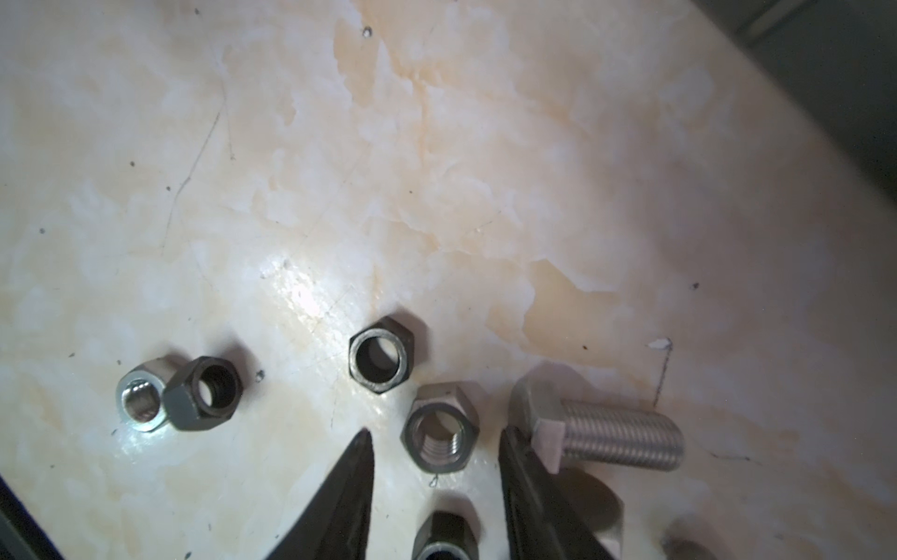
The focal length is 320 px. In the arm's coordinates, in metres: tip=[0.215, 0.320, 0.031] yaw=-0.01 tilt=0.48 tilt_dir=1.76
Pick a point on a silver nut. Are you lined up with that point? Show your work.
Silver nut: pixel (439, 430)
Spot straight below the gripper: (438, 419)
Gap right in the image ~ 0.001 m
Gap up in the image ~ -0.004 m
Image right, in the arm's axes = (cos(yaw), sin(yaw)) = (cos(-0.01), sin(-0.01)) = (1.000, -0.010)
Image up, in the arm's axes = (-sin(yaw), cos(yaw)) = (0.010, 1.000)
Move = gap right * image right + gap up * image up = 0.001 * (1.000, -0.010) + (-0.004) * (0.010, 1.000) = (0.001, -0.004) m
Goal = tip + move = (0.215, 0.320) + (0.001, -0.004) = (0.216, 0.316) m
Distance to move = sqrt(0.001**2 + (-0.004)**2) = 0.004 m
Lined up (within 0.02 m)? 0.004 < 0.02, so yes
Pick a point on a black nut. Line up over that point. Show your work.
Black nut: pixel (444, 535)
Spot straight below the gripper: (438, 419)
Gap right in the image ~ 0.002 m
Gap up in the image ~ -0.035 m
Image right, in the arm's axes = (cos(yaw), sin(yaw)) = (cos(-0.01), sin(-0.01)) = (1.000, -0.010)
Image up, in the arm's axes = (-sin(yaw), cos(yaw)) = (0.010, 1.000)
Move = gap right * image right + gap up * image up = 0.002 * (1.000, -0.010) + (-0.035) * (0.010, 1.000) = (0.002, -0.035) m
Goal = tip + move = (0.215, 0.320) + (0.002, -0.035) = (0.217, 0.285) m
Distance to move = sqrt(0.002**2 + (-0.035)**2) = 0.035 m
Lined up already (within 0.02 m)? 0.035 >= 0.02, so no
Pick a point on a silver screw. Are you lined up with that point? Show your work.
Silver screw: pixel (611, 434)
Spot straight below the gripper: (438, 419)
Gap right in the image ~ 0.054 m
Gap up in the image ~ 0.003 m
Image right, in the arm's axes = (cos(yaw), sin(yaw)) = (cos(-0.01), sin(-0.01)) = (1.000, -0.010)
Image up, in the arm's axes = (-sin(yaw), cos(yaw)) = (0.010, 1.000)
Move = gap right * image right + gap up * image up = 0.054 * (1.000, -0.010) + 0.003 * (0.010, 1.000) = (0.054, 0.002) m
Goal = tip + move = (0.215, 0.320) + (0.054, 0.002) = (0.269, 0.322) m
Distance to move = sqrt(0.054**2 + 0.002**2) = 0.054 m
Lined up (within 0.02 m)? 0.054 >= 0.02, so no
